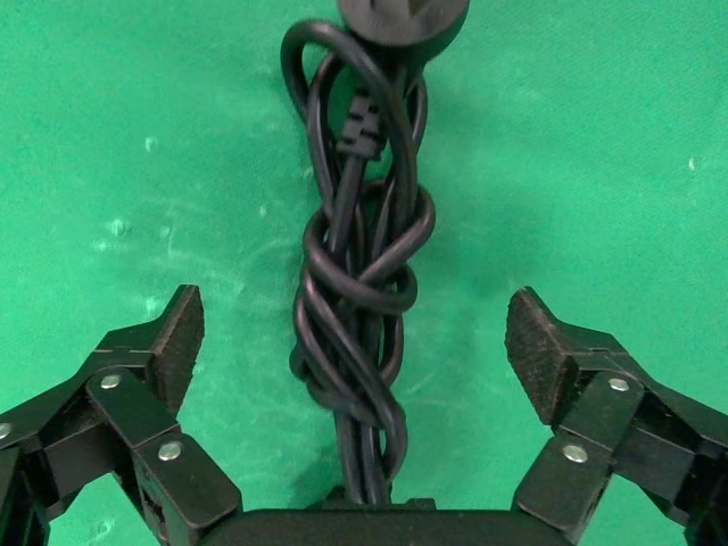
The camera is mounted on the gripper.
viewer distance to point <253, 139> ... 0.14 meters
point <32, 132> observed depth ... 0.13 meters
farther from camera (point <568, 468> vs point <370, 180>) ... Point <370, 180>
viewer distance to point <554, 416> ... 0.13 meters
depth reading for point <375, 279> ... 0.13 meters
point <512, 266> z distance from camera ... 0.16 meters
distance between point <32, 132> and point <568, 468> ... 0.15 meters
